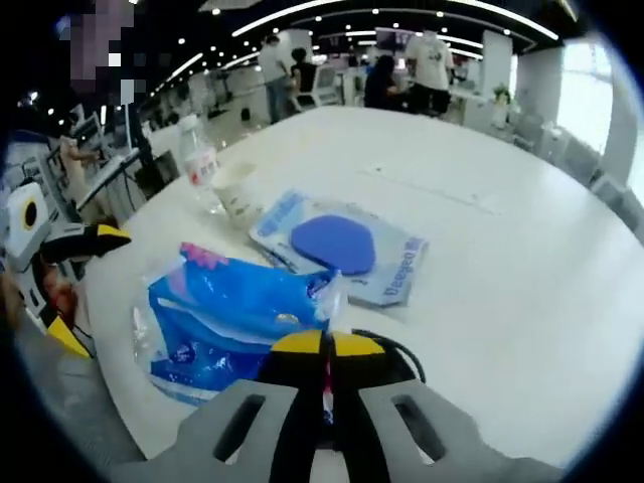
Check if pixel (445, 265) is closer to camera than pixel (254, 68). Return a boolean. true
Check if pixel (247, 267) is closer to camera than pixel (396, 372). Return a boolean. false
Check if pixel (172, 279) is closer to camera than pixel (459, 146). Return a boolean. true
